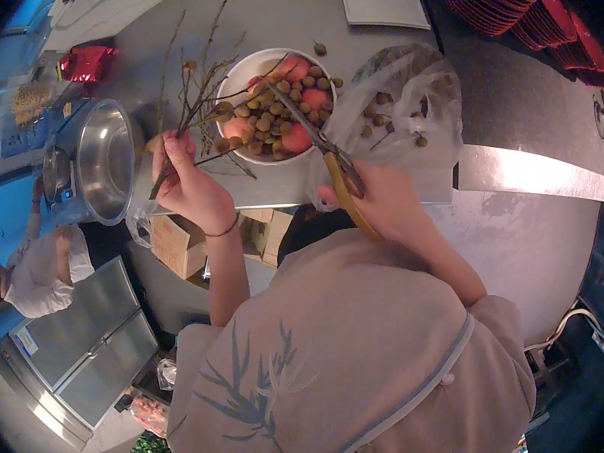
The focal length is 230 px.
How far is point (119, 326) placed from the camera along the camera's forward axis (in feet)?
4.762

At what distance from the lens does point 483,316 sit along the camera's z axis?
0.687 ft

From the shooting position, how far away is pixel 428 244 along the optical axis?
0.241 meters

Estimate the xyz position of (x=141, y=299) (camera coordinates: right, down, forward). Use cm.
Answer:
(-161.5, 74.5, 186.3)

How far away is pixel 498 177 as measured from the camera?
0.420 m

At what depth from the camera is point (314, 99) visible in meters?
0.385

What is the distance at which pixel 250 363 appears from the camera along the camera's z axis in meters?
0.184

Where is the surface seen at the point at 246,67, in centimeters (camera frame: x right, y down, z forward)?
(-10.8, -31.8, 37.8)

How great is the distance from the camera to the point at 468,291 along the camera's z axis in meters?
0.240

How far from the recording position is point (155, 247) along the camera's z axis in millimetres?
1148

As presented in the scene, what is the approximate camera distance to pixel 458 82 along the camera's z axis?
0.350 meters

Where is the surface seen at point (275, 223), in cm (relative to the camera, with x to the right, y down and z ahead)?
(-13.3, -1.6, 116.8)
